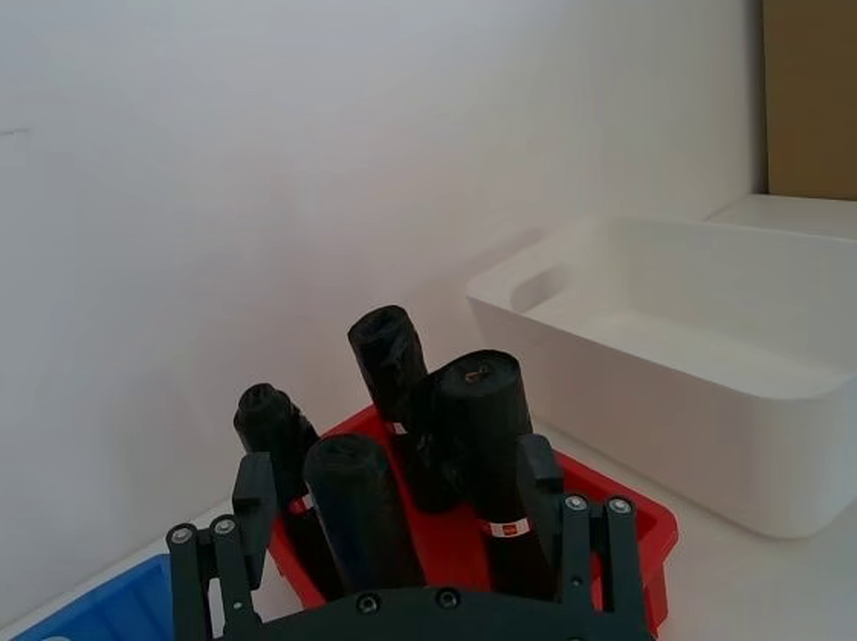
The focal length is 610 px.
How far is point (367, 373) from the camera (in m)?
0.401
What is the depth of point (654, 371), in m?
0.362
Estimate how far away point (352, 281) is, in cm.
56.3
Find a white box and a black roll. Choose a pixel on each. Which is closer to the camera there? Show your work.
White box: pixel (689, 347), depth ≈ 54.4 cm
Black roll: pixel (349, 476), depth ≈ 27.0 cm
Compare the depths: 27.0 < 54.4
Closer: black roll
